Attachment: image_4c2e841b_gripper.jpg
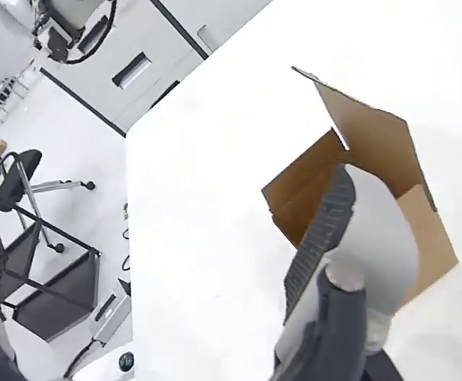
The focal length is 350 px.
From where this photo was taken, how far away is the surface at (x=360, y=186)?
3.8 in.

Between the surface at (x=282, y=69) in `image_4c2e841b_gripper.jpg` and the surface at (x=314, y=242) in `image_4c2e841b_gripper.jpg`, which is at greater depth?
The surface at (x=282, y=69) in `image_4c2e841b_gripper.jpg`.

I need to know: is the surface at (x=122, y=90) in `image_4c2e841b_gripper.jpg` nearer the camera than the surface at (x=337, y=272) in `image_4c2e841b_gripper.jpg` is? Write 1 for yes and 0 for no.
0

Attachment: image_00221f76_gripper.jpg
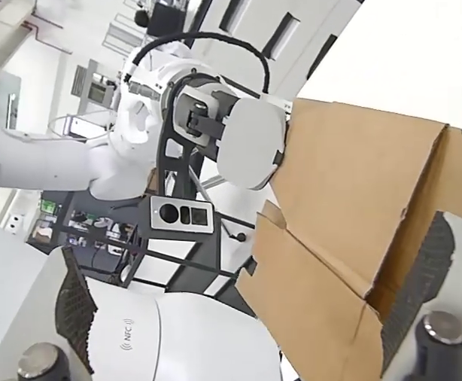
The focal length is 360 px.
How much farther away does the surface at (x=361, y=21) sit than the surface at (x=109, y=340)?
9.6 in.

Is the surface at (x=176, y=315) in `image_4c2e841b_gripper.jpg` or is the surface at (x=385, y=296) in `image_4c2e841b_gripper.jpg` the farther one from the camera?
The surface at (x=176, y=315) in `image_4c2e841b_gripper.jpg`.

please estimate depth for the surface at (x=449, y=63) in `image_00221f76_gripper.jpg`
16.4 in.

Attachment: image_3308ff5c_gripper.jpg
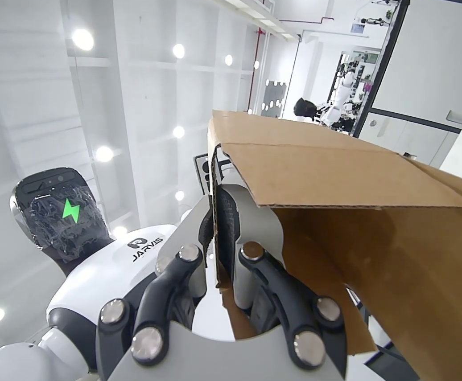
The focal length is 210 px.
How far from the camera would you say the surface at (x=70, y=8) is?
109.8 in.

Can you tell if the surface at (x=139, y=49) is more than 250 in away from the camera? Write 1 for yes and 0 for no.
0

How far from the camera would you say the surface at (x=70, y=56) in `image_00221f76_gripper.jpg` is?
238.0 in.

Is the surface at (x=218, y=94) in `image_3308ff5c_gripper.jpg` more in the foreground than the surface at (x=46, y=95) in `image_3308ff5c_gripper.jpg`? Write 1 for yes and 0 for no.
0

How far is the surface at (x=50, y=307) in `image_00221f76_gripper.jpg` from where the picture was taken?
3.8 in.

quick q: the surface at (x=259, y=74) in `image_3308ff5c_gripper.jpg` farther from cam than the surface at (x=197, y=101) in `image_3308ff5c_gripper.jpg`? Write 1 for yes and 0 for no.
1

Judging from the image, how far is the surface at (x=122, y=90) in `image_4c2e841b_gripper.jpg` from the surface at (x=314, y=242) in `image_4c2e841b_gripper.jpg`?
38.6 in.

